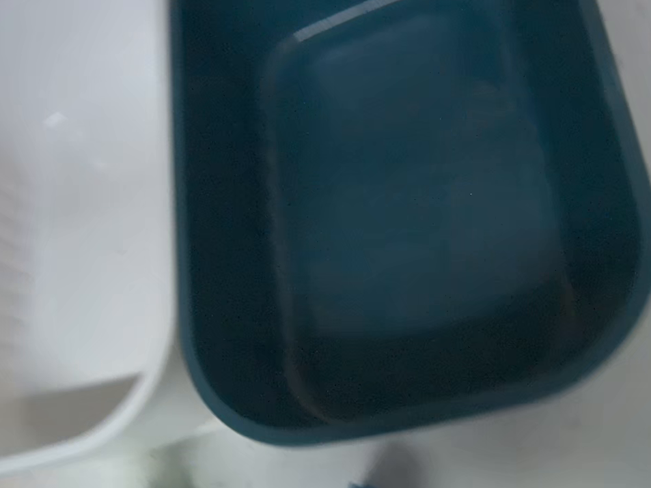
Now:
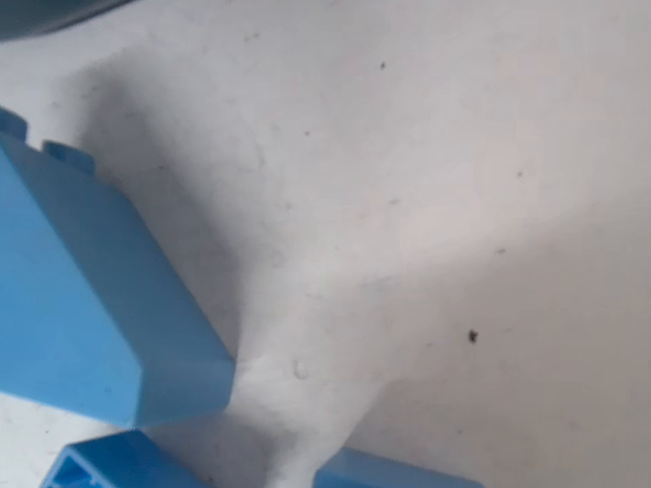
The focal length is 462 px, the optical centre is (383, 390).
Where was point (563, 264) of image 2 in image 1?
out of view
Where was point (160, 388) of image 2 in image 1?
out of view
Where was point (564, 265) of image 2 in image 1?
out of view
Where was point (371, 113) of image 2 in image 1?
out of view
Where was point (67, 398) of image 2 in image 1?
out of view
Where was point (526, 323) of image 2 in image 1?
out of view
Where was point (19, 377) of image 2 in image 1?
out of view
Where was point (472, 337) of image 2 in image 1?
out of view
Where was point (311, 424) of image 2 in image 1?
out of view
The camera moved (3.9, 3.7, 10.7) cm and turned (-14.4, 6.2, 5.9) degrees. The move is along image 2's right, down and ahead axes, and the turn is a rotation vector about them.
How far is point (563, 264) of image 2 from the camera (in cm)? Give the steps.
Same point in image 1: out of view, so can't triangulate
Estimated depth ≈ 8.9 cm
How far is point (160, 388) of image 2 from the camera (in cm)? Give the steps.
Same point in image 1: out of view, so can't triangulate
Estimated depth ≈ 7.6 cm
